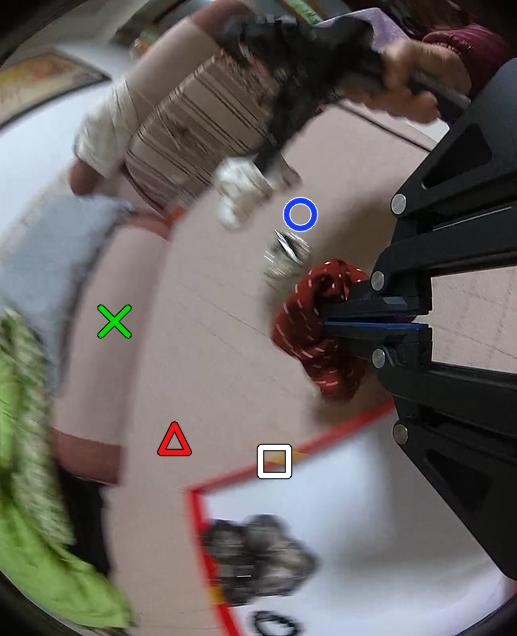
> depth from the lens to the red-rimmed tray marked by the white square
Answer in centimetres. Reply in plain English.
The red-rimmed tray marked by the white square sits 16cm from the camera.
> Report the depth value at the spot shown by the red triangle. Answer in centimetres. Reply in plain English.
The distance from the camera to the spot shown by the red triangle comes out to 30cm.
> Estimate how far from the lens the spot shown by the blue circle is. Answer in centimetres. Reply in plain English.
In camera coordinates, the spot shown by the blue circle has a depth of 33cm.
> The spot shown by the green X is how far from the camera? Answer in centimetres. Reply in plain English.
Seen from the camera, the spot shown by the green X lies at a depth of 51cm.
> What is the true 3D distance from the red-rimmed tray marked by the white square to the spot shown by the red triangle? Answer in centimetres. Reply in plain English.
The direct distance between the red-rimmed tray marked by the white square and the spot shown by the red triangle works out to 20cm.
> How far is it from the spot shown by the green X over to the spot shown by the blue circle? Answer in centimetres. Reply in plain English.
The spot shown by the green X and the spot shown by the blue circle sit about 48cm from each other.
